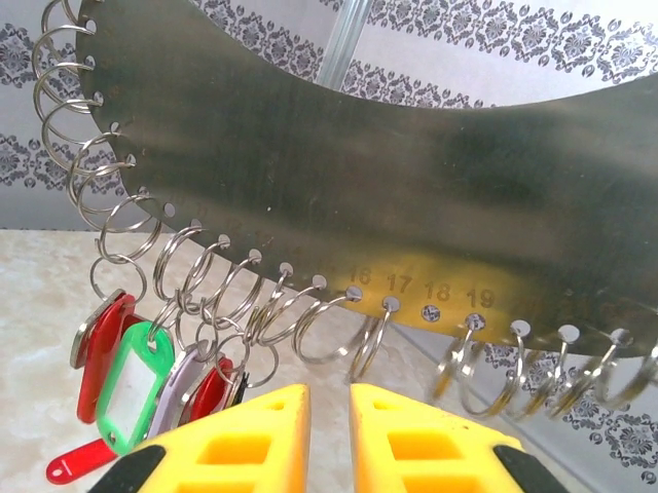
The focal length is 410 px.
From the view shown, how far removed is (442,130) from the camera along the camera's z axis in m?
0.085

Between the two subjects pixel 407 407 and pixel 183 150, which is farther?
pixel 183 150

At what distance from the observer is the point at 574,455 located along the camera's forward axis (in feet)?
1.698

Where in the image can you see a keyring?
(387,331)

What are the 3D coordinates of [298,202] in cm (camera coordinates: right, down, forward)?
(-0.8, -1.2, 10.1)

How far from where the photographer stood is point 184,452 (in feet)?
0.205

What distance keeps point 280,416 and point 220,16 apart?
2.249 feet

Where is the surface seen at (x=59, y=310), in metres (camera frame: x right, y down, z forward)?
(-0.283, 0.063, 0.420)

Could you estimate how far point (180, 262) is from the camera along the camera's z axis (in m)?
0.589

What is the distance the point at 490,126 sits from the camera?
8.2cm

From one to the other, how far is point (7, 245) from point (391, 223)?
56.1 cm

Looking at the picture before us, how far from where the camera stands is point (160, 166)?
112 mm

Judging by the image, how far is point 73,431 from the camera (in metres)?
0.309

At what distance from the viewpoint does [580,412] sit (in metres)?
0.519

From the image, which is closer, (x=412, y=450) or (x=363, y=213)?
(x=412, y=450)

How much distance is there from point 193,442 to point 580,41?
0.647m

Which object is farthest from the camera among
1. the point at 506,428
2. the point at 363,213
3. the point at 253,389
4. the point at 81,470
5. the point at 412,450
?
the point at 506,428

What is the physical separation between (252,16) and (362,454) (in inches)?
28.47
